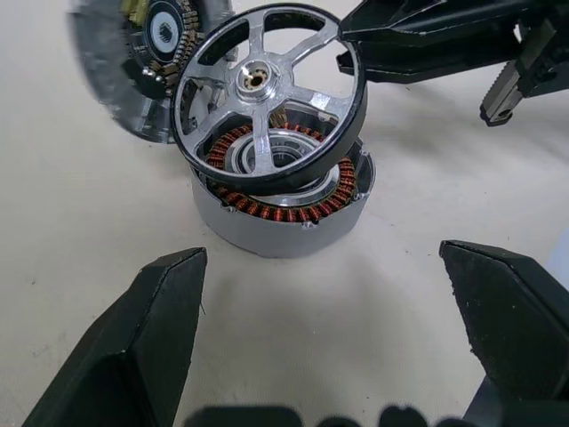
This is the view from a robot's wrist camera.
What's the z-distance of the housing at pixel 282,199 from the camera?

14.5 cm from the camera.

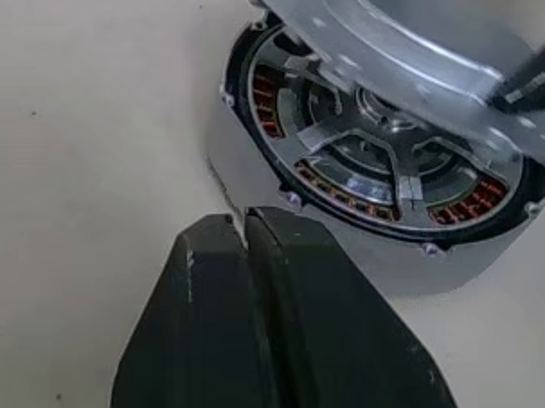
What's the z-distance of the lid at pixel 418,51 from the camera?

16.3 cm from the camera.

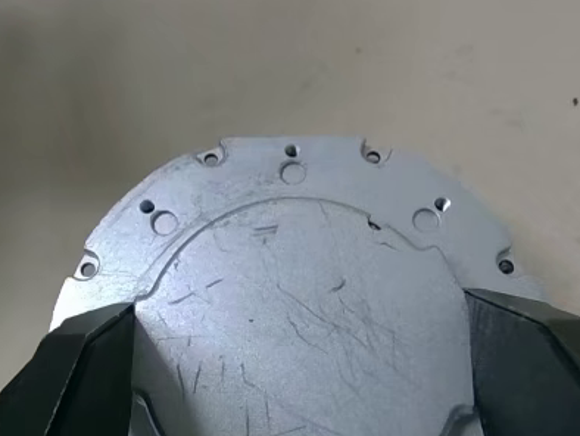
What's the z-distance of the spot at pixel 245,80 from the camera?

15.5 cm from the camera.

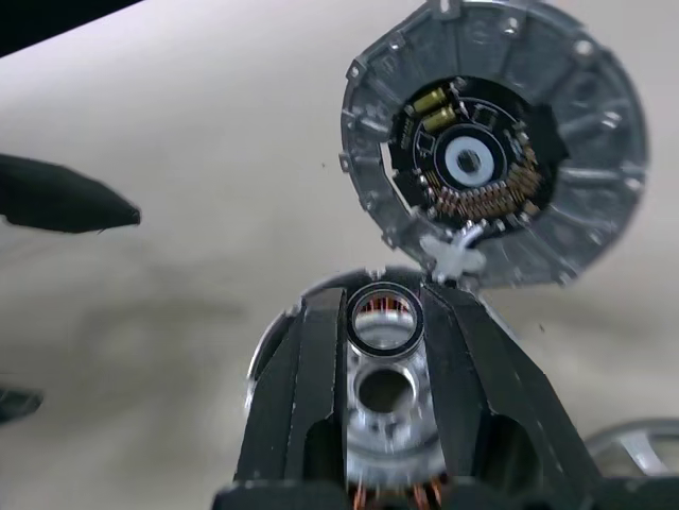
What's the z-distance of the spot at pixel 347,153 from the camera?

14.6 cm from the camera.

